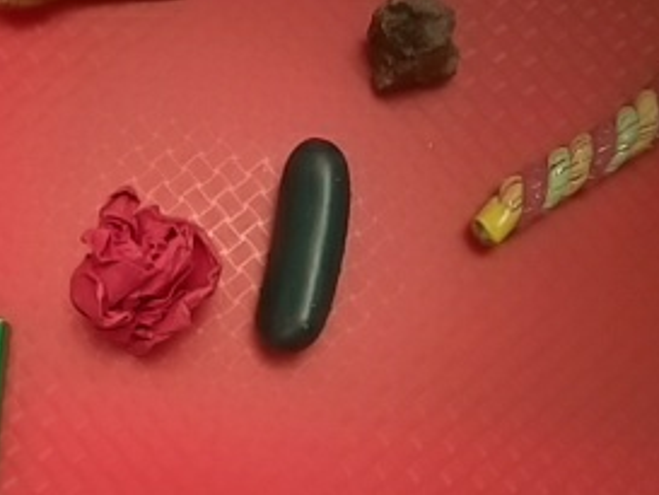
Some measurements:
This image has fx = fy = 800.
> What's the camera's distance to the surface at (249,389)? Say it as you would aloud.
twenty-eight centimetres
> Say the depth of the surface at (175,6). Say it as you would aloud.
thirty-one centimetres
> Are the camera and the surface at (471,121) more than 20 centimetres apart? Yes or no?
yes
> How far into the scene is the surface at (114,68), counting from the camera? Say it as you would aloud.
thirty centimetres
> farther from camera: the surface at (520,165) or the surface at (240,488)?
the surface at (520,165)
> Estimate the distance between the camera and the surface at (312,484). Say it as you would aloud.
twenty-eight centimetres
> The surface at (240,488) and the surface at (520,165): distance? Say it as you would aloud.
fifteen centimetres
